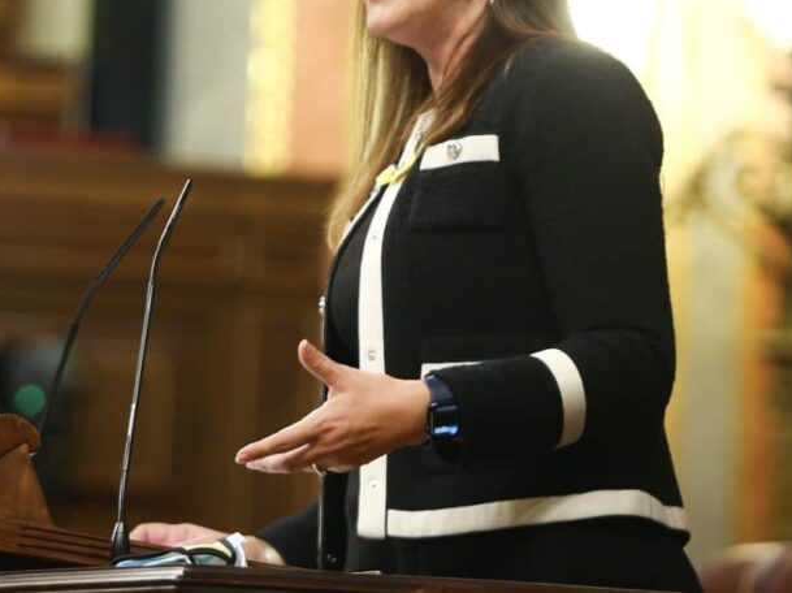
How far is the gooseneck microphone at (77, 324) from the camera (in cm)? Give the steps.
Edge pixels: (160, 197), (38, 432)
True size across the line of sight ≈ 22.5 cm
Size in the image = √((160 − 38)² + (432 − 197)²) = 265 px
Focal length ≈ 8600 px
Distance from the camera = focal length × true size ÷ size in the image = 8600 × 22.5 ÷ 265 = 730.2 cm
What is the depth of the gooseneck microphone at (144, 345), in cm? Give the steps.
Edge pixels: (185, 180), (115, 563)
True size across the line of sight ≈ 31.9 cm
Size in the image = √((185 − 115)² + (563 − 180)²) = 389 px
Distance from the camera = focal length × true size ÷ size in the image = 8600 × 31.9 ÷ 389 = 705.2 cm
